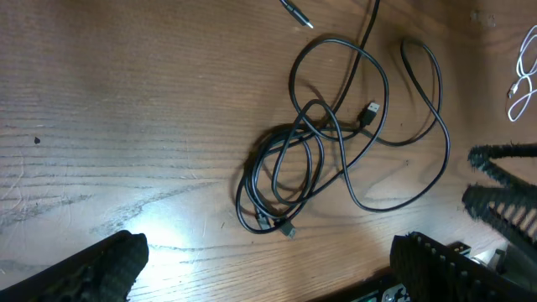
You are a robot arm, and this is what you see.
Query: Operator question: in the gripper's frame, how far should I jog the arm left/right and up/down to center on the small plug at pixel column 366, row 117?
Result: 11.8 cm to the right / 3.7 cm down
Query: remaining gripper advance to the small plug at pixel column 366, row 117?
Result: Approx. 24.8 cm
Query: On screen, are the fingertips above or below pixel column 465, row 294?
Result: Above
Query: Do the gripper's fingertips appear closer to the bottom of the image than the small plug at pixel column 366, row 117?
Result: Yes
